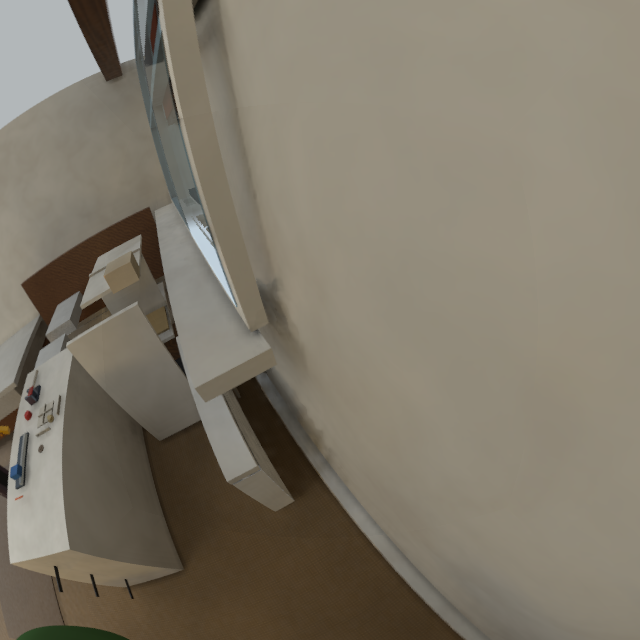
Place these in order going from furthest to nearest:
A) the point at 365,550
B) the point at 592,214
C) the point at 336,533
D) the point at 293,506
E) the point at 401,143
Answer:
the point at 293,506
the point at 336,533
the point at 365,550
the point at 401,143
the point at 592,214

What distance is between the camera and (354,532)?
1.21 metres

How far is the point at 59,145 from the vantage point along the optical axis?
164.8 cm

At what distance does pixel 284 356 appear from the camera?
3.253 feet

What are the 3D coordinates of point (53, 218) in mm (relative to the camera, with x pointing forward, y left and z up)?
(2029, 3143, 1197)

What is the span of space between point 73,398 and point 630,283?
189.6 centimetres

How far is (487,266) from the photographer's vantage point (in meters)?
0.17

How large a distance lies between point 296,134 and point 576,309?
1.087 ft

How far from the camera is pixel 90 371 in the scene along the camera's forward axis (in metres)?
1.17

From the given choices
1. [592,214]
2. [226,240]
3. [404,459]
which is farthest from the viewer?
[226,240]

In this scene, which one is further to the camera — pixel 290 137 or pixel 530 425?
pixel 290 137

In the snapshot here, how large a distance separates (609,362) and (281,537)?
1.69 meters

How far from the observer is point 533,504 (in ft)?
0.63

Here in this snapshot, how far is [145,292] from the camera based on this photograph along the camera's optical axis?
2049mm

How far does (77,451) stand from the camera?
0.88 meters

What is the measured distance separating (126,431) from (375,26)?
7.368ft

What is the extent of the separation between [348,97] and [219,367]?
571 millimetres

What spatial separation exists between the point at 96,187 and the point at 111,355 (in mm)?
2466

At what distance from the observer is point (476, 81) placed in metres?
0.10

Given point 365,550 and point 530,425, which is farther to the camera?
point 365,550

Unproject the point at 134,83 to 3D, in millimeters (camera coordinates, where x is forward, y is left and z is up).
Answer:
(1783, 2076, 2647)

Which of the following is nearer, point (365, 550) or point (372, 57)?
point (372, 57)

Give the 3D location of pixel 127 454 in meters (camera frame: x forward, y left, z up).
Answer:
(1.366, 1.266, -0.885)
